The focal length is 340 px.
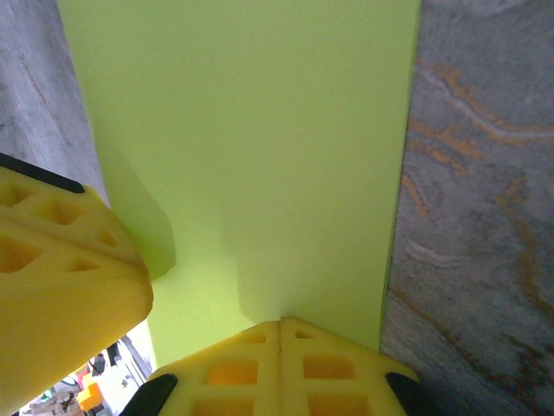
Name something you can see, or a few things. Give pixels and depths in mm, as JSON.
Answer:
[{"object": "paper", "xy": [251, 130], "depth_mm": 75}]

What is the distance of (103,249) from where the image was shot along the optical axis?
8.4 cm

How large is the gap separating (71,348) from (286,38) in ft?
0.264

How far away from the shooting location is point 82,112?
0.190 meters

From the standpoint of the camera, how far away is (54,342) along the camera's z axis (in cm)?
7.2

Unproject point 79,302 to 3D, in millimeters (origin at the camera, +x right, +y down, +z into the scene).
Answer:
(-43, 20, 73)

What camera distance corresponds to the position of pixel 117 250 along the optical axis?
0.281ft

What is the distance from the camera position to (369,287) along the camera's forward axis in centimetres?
6.7

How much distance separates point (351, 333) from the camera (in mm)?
75

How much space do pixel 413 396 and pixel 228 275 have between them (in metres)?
0.062

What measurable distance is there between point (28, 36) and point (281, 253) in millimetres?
275

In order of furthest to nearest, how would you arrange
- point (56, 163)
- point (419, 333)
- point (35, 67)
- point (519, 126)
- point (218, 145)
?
point (56, 163) > point (35, 67) > point (218, 145) > point (419, 333) > point (519, 126)

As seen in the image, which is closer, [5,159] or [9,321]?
[9,321]

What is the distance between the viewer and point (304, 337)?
0.081 metres

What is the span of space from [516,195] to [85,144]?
22.5 centimetres

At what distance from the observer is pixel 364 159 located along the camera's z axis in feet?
0.191

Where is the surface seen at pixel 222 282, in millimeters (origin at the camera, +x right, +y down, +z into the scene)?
(-18, 24, 108)

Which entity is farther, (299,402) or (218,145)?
(218,145)
